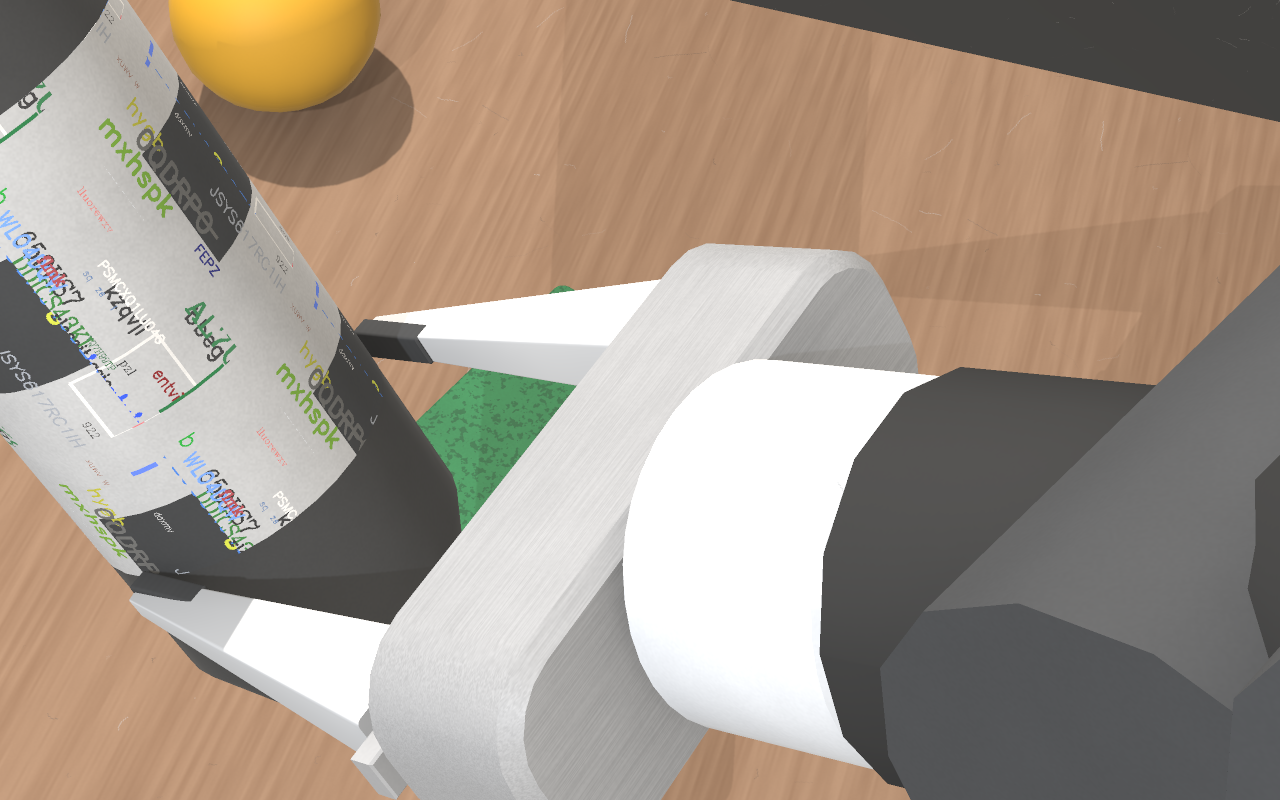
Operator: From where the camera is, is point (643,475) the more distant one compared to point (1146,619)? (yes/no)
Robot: yes
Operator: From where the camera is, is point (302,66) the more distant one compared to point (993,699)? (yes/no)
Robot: yes
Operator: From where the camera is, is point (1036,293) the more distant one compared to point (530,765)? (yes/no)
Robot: yes
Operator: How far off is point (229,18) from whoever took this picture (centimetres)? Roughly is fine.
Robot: 80
